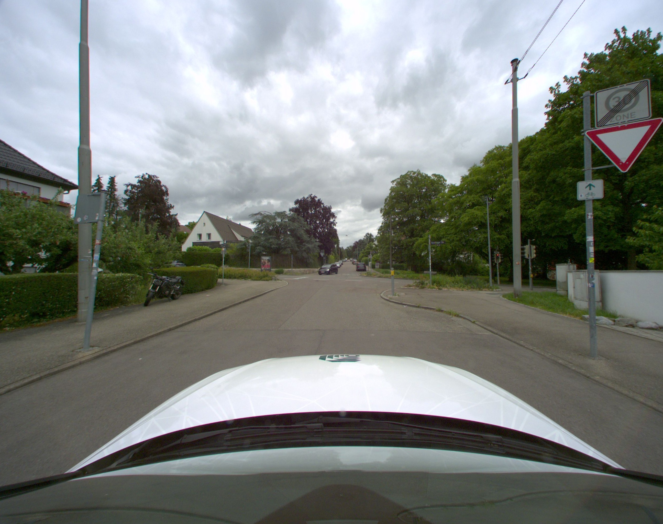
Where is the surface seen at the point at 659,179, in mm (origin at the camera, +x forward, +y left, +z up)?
(10933, -14262, 3524)

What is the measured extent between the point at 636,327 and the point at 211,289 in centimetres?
1596

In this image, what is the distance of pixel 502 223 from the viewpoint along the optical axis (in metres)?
25.0

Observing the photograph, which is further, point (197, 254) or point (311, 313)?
point (197, 254)

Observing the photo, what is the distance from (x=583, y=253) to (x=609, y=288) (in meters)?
30.2

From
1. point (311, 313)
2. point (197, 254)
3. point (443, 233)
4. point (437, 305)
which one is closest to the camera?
point (311, 313)

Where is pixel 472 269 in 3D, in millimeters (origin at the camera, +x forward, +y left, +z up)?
(42417, -23226, -1430)

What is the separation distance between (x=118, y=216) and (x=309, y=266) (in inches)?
1646

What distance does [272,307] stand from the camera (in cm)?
847

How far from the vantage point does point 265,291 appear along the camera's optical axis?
1343 cm

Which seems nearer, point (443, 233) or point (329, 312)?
point (329, 312)

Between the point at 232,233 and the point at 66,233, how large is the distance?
47.8 meters

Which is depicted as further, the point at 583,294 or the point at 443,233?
the point at 443,233

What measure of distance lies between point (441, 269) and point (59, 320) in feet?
155

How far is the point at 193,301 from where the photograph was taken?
9.79 metres

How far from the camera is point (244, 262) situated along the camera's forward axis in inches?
1489

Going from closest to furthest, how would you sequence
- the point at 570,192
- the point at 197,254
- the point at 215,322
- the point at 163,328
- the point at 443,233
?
1. the point at 163,328
2. the point at 215,322
3. the point at 570,192
4. the point at 443,233
5. the point at 197,254

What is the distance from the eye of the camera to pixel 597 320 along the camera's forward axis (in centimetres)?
578

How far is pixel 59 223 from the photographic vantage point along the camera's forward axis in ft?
27.3

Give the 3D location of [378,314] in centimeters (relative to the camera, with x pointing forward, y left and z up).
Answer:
(710, -122, -153)

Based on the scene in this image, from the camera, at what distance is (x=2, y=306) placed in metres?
5.66

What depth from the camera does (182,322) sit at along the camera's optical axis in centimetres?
660

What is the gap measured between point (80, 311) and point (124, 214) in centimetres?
5616
